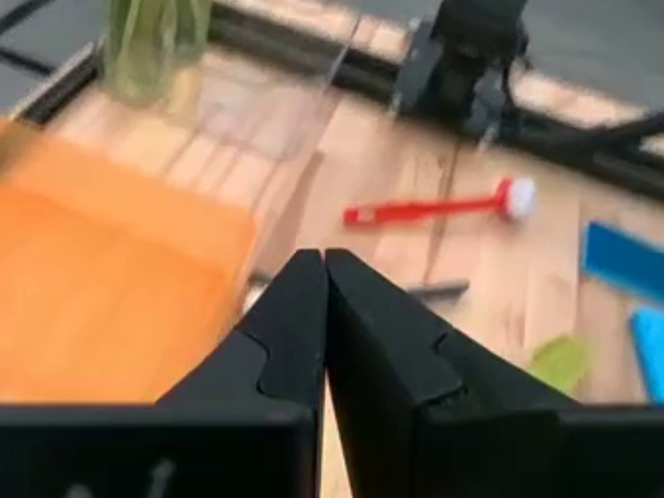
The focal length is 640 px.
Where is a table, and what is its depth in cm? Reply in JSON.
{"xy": [529, 285], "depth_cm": 57.6}
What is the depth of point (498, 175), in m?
0.681
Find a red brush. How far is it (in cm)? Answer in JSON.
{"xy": [433, 206], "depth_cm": 60.4}
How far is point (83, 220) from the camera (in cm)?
54.3
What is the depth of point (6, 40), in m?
2.109
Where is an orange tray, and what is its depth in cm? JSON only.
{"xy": [30, 238], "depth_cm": 52.0}
